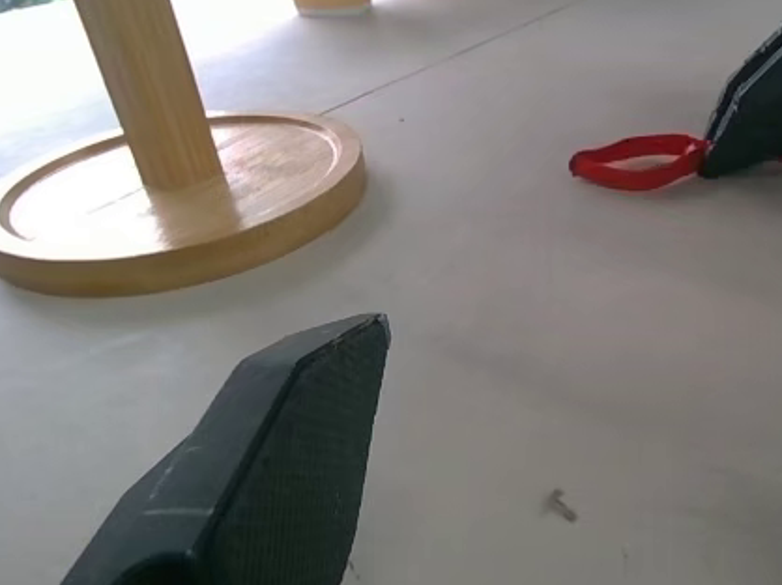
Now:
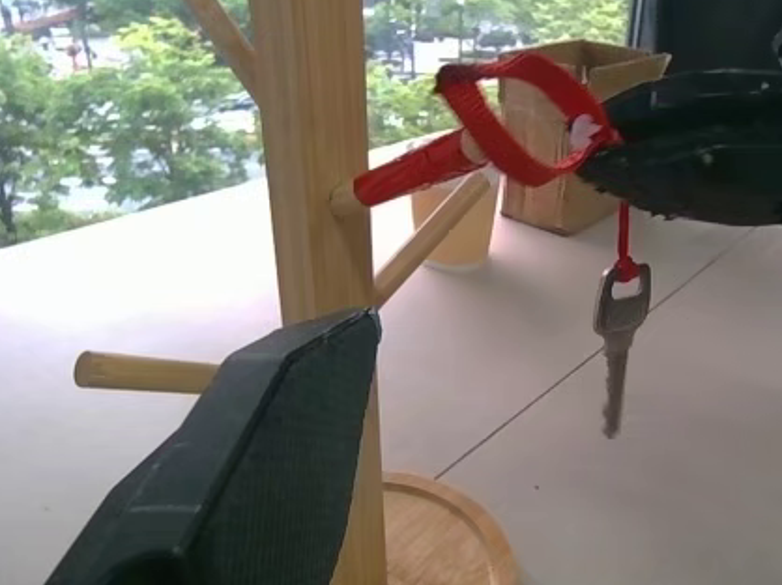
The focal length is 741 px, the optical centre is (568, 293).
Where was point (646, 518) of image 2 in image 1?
[514, 125]
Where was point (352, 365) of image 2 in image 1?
on the gripper
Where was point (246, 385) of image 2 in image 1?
on the gripper
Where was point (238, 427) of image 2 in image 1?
on the gripper
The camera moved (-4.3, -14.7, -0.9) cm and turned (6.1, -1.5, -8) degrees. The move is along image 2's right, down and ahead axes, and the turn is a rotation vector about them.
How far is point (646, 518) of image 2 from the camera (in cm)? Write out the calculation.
Match in image 1: (514, 125)
Lens distortion: small
Without the rotation = (514, 125) rotated by (-6.1, 1.5, 8) degrees = (552, 202)
Disparity in y = 202 - 518 = -316 px
Pixels from centre = 202 - 293 = -91 px
Depth = (focal length * move down - pixels from centre * move ahead) / disparity = (741 * (-14.7) - (-91) * (-0.9)) / (-316) = (-10892.7 - 81.9) / (-316) = -10974.6 / (-316) = 34.7 cm
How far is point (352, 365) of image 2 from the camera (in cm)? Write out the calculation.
Match in image 1: it moves with the camera, so can't triangulate
Depth ≈ 9.3 cm
